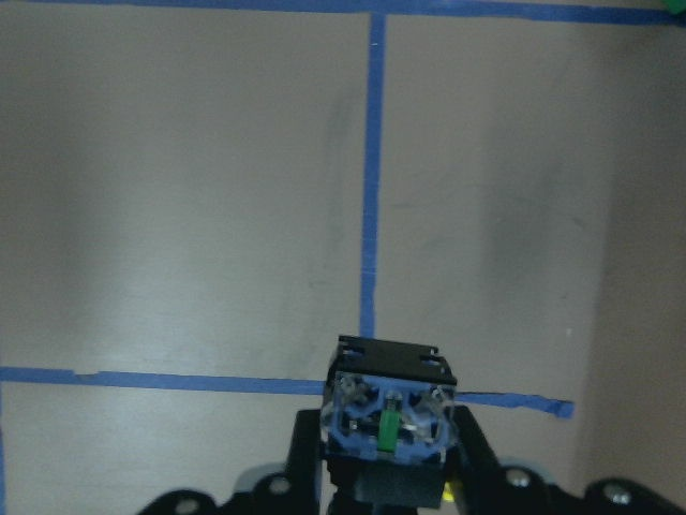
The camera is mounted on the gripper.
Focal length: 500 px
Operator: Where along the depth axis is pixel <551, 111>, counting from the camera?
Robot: 0.30 metres.
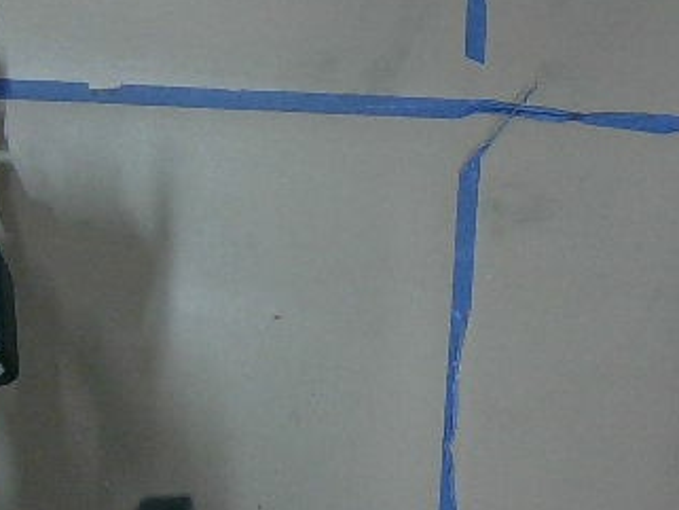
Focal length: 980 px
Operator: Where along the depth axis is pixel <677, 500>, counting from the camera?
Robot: 0.50 metres.
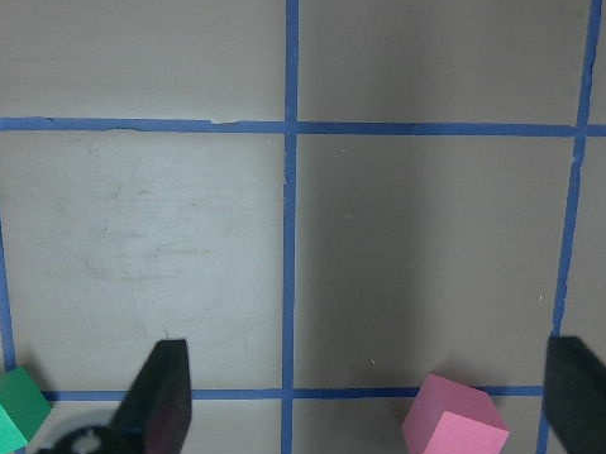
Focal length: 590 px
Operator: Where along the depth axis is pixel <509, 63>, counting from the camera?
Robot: 0.46 metres.
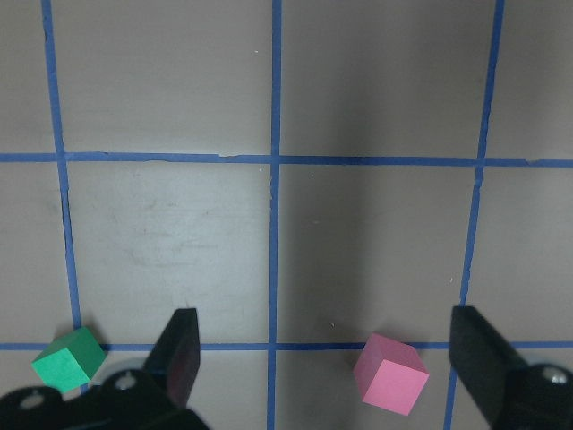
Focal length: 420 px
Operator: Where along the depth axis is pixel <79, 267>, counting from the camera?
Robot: 0.49 metres.
